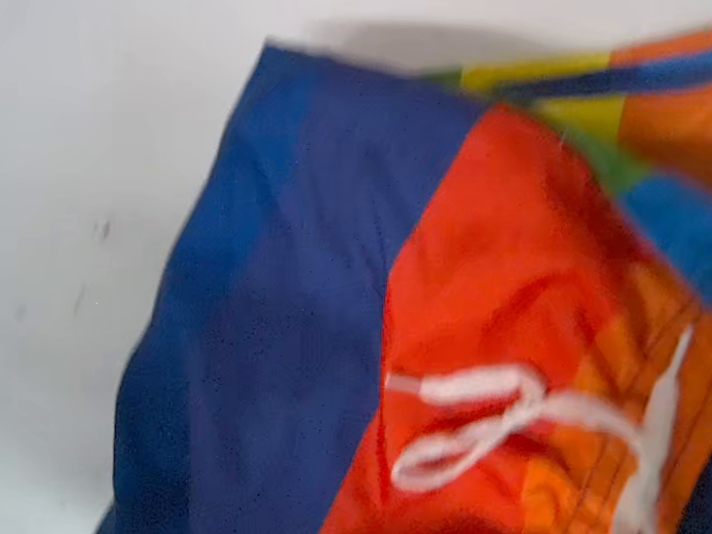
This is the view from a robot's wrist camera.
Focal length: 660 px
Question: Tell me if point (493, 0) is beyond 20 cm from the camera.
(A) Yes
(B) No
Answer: A

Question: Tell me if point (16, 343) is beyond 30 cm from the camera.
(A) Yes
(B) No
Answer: A

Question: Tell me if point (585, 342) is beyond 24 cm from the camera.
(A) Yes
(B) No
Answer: B

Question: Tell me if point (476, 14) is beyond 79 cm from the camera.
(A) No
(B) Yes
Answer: A

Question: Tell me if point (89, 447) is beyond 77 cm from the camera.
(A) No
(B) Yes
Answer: A

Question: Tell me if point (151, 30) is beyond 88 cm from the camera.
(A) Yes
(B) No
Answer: B

